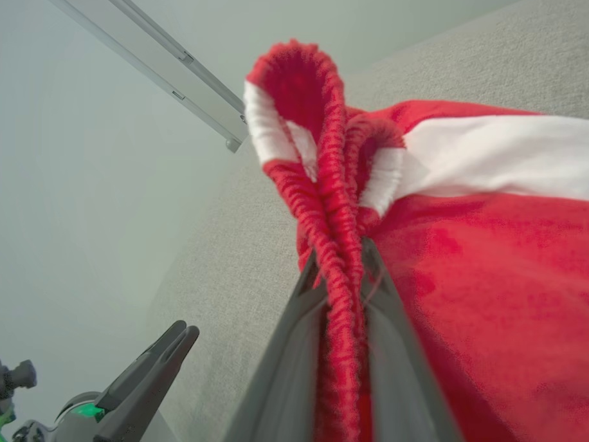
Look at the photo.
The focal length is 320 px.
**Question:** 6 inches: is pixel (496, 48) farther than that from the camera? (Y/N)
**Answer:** Y

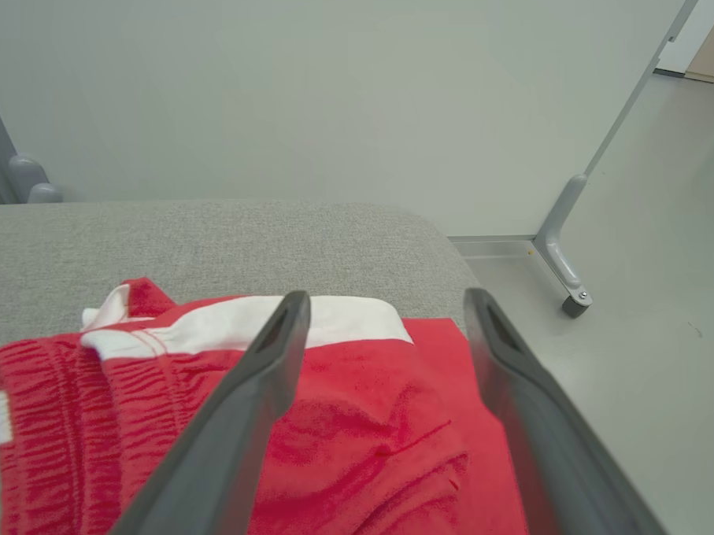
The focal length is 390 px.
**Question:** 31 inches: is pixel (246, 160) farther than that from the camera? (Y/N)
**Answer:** N

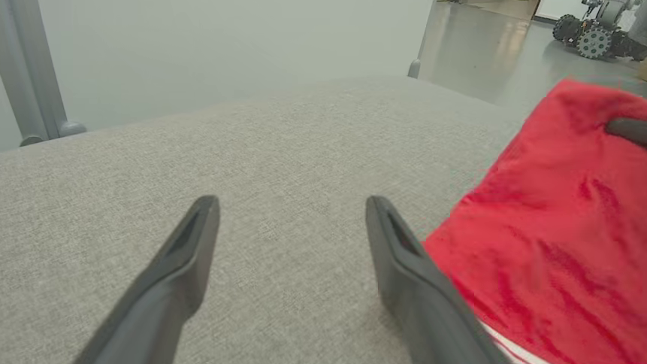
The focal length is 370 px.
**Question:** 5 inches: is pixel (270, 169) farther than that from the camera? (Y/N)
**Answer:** Y

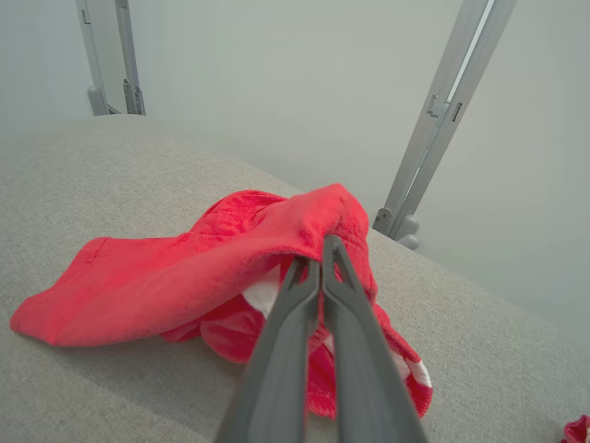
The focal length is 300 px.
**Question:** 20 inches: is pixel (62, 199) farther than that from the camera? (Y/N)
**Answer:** N

